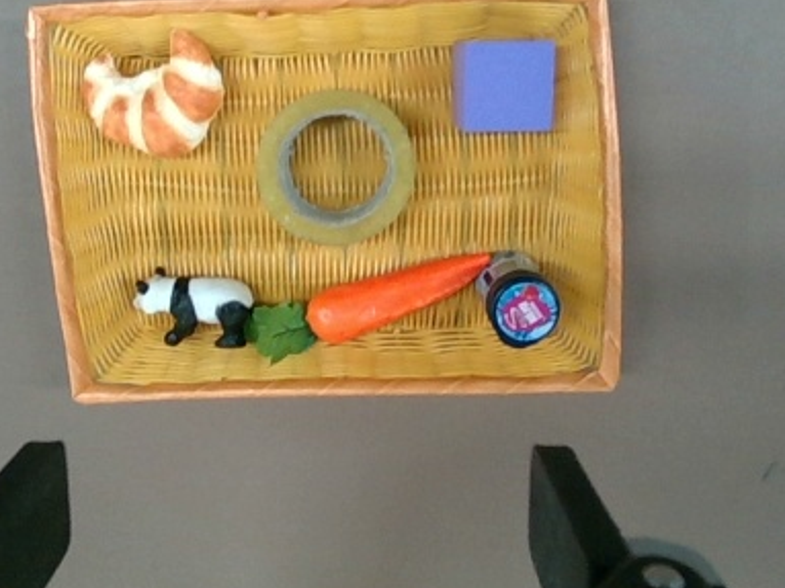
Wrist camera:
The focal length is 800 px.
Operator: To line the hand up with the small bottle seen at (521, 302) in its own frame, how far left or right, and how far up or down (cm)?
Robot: Right by 12.5cm / down by 4.3cm
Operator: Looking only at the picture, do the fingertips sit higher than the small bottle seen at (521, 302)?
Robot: No
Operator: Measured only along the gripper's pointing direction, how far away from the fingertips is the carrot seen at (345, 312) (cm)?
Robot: Approx. 42.0cm
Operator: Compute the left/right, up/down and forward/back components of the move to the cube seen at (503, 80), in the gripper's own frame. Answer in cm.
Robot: Right by 11.3cm / up by 10.5cm / forward by 38.0cm
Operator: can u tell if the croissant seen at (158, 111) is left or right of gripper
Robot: Left
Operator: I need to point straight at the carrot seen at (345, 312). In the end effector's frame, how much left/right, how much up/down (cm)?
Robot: Right by 0.7cm / down by 6.3cm
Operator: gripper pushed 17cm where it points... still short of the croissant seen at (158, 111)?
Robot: Yes
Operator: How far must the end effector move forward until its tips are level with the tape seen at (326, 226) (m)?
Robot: Approx. 0.404m
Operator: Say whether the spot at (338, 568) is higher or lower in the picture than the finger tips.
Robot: Lower
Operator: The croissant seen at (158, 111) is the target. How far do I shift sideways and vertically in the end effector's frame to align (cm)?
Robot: Left by 12.4cm / up by 8.5cm
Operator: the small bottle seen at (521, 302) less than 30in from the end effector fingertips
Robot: Yes
